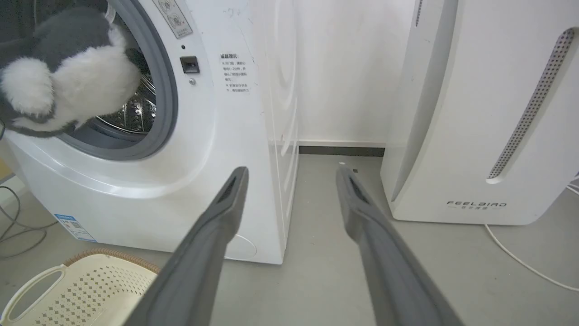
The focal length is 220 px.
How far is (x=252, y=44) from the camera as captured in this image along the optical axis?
255mm

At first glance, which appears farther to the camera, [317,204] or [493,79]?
[317,204]

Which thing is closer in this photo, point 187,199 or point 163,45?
point 163,45

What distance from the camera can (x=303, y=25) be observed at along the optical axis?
0.67m

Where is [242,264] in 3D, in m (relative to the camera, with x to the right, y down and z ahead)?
(-0.117, 0.266, 0.571)

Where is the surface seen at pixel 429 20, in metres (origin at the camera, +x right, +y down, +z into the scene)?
(0.267, -0.265, 0.409)

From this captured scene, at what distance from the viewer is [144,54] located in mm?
290

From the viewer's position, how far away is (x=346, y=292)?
1.662 feet

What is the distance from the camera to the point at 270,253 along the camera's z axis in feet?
1.68

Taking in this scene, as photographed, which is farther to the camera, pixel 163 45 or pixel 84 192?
pixel 84 192

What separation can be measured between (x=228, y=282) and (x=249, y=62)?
503 mm

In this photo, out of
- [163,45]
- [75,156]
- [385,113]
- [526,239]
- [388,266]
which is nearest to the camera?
[388,266]

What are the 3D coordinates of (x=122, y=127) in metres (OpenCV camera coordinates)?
(-0.372, -0.074, 0.492)

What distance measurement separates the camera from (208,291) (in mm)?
65

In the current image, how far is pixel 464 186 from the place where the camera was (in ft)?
1.72

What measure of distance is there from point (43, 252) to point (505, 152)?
1.24 meters

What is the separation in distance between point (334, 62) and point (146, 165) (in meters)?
0.61

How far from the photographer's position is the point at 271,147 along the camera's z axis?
0.36m

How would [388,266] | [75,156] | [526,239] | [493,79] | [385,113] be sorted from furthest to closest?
[385,113], [526,239], [75,156], [493,79], [388,266]

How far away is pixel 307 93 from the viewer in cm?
79.9

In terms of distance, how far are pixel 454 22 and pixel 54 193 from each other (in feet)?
2.92

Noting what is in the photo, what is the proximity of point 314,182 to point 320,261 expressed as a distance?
0.31 m

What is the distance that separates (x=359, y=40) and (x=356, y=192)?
717 millimetres
